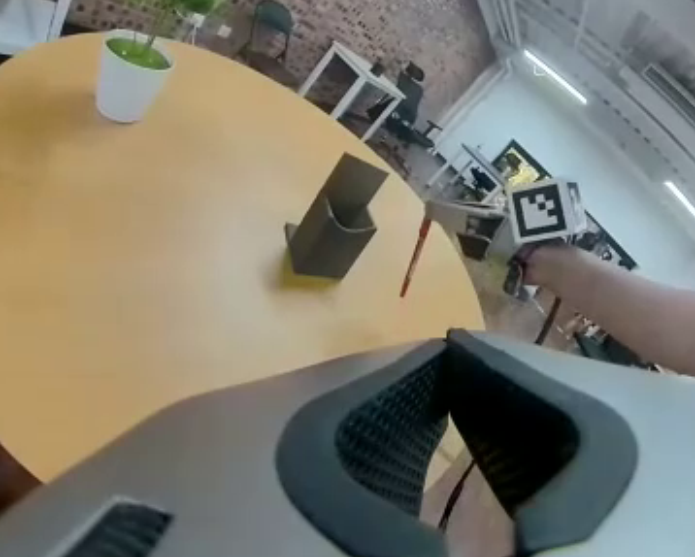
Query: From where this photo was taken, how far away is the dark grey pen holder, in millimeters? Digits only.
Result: 366
